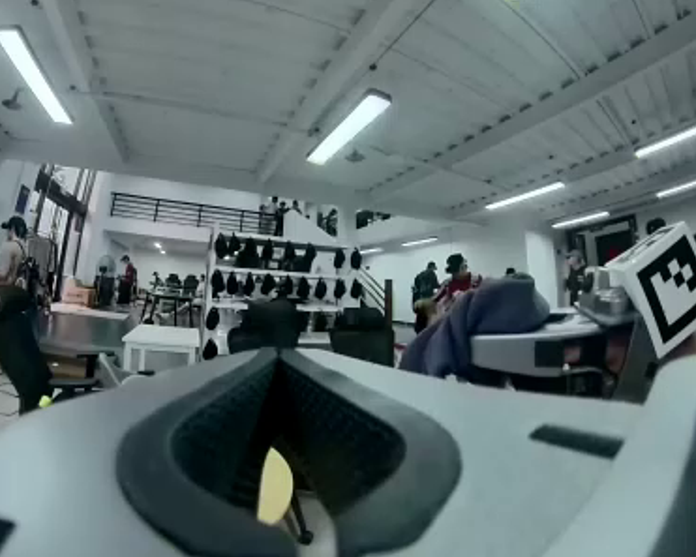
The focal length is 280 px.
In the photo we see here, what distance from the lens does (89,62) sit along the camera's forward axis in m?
1.188

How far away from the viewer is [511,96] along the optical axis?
2247mm

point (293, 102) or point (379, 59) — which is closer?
point (379, 59)

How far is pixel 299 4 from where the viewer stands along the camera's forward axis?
4.000 feet

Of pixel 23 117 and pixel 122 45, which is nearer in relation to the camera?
pixel 122 45

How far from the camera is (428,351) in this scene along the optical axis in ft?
0.811

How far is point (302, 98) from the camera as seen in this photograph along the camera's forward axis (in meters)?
2.197

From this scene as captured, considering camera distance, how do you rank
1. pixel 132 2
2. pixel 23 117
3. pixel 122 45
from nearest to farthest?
pixel 132 2 → pixel 122 45 → pixel 23 117

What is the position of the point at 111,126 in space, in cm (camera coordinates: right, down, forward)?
(-249.4, -155.7, 205.6)

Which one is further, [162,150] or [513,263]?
[513,263]

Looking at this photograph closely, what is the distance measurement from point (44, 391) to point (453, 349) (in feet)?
6.936

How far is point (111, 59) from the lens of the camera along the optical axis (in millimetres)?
1282

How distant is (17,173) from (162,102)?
336.2 centimetres

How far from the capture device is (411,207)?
4.836 meters

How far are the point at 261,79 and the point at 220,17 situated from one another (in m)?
0.694

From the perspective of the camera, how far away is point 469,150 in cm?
311.9

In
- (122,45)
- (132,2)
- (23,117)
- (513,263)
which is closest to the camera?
(132,2)

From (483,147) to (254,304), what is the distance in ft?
9.708

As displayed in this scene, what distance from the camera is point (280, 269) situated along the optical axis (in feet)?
11.702

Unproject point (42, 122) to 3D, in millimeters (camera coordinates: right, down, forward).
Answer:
(-3530, -1674, 1757)

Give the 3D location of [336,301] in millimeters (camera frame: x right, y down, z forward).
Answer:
(-145, 302, 3881)

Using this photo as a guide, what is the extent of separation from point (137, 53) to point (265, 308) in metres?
2.173

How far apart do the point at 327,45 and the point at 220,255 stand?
2.474 m
